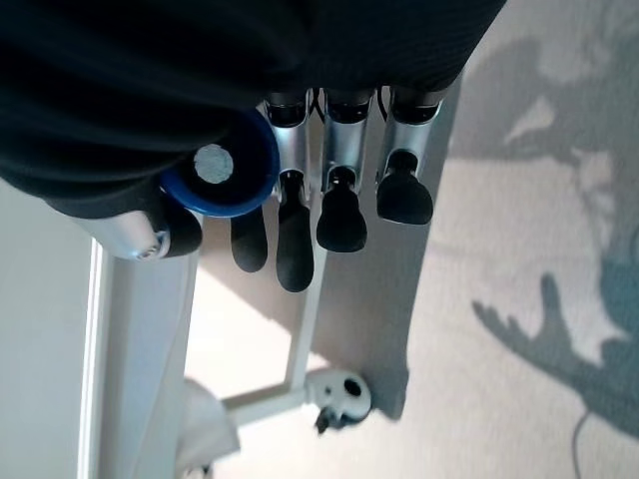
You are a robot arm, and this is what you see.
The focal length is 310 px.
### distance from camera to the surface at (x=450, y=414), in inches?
Approximately 21.1 in

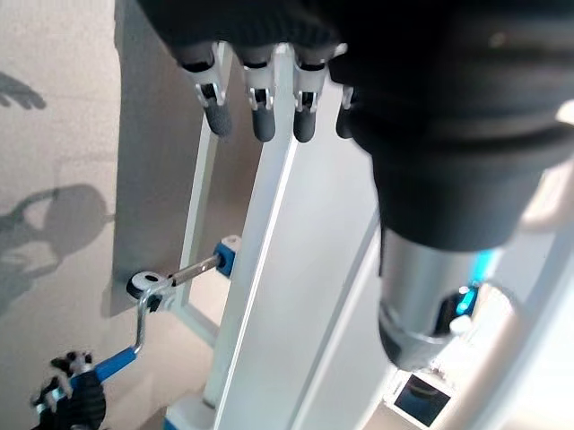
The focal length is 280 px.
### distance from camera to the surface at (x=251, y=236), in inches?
Approximately 16.3 in

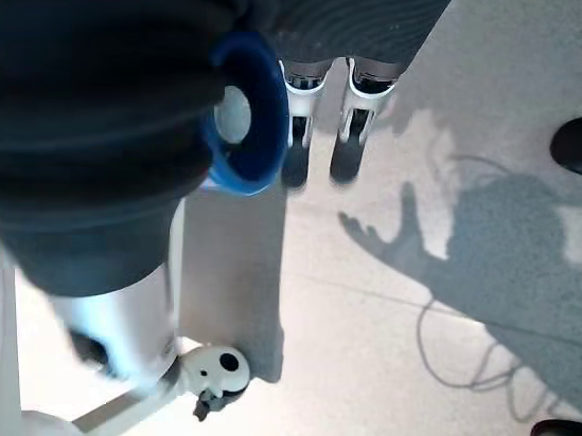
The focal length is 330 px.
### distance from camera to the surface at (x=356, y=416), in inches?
Approximately 22.9 in

